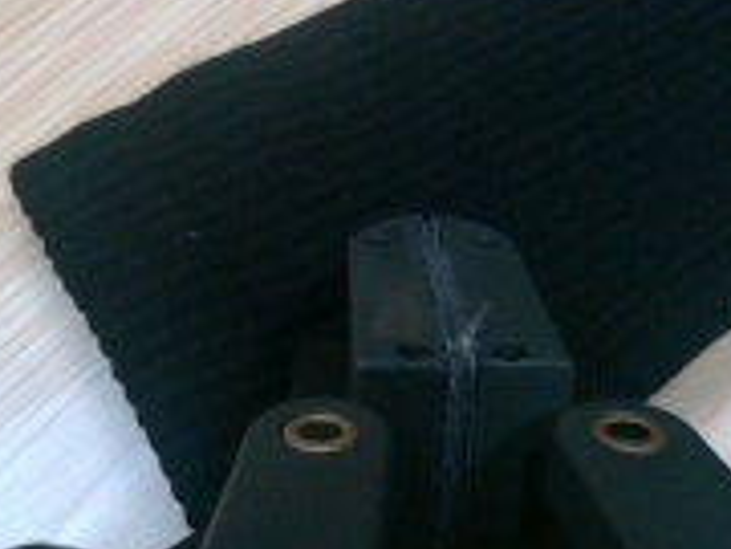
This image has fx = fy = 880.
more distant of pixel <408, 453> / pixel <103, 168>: pixel <103, 168>
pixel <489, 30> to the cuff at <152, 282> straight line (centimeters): 5
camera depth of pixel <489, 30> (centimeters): 12
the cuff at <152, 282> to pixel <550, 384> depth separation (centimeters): 2
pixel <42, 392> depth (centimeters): 12
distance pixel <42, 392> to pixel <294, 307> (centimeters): 4
